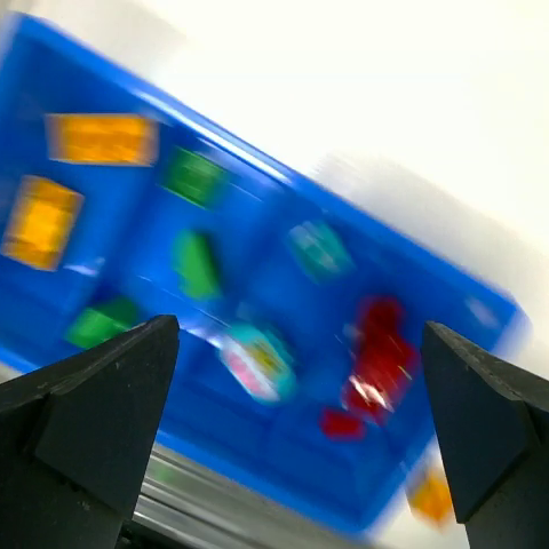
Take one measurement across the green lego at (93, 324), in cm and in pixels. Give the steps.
True size ≈ 5.4 cm
Opposite edges: (67, 339), (134, 304)
Size in pixels = √((134 - 67)² + (339 - 304)²) = 76 px
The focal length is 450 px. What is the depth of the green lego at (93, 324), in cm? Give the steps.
Depth = focal length · true size / size in pixels = 450 · 5.4 / 76 = 32.0 cm
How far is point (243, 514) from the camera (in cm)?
41.7
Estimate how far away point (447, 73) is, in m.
0.327
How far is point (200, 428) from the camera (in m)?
0.315
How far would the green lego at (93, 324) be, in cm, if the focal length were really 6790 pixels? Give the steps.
Depth = focal length · true size / size in pixels = 6790 · 5.4 / 76 = 482.4 cm
